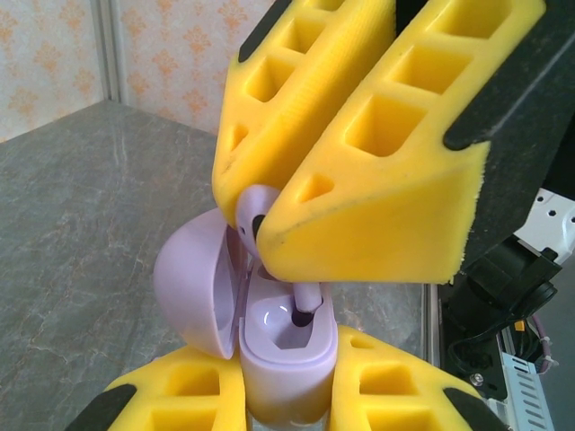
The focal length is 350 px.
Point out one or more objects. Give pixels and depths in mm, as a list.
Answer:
- lilac charging case (286,355): 65 mm

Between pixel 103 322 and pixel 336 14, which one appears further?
pixel 103 322

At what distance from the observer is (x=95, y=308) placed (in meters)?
0.380

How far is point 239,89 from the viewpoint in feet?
0.259

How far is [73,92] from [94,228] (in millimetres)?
404

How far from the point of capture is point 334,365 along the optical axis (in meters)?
0.067

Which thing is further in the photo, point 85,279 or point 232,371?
point 85,279

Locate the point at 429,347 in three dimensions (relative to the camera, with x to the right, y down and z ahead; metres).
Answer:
(0.176, 0.158, 0.422)

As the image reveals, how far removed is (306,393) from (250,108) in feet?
0.189

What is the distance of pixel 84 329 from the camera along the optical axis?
35.9 cm

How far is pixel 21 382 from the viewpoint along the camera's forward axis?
31.2 cm

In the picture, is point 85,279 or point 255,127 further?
point 85,279

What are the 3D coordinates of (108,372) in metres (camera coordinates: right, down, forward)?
(-0.166, 0.148, 0.332)

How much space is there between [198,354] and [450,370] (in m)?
0.413

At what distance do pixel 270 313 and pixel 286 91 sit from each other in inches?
1.83

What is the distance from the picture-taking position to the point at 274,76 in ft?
0.265

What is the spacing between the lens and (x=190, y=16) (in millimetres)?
667

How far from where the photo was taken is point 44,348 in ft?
1.106
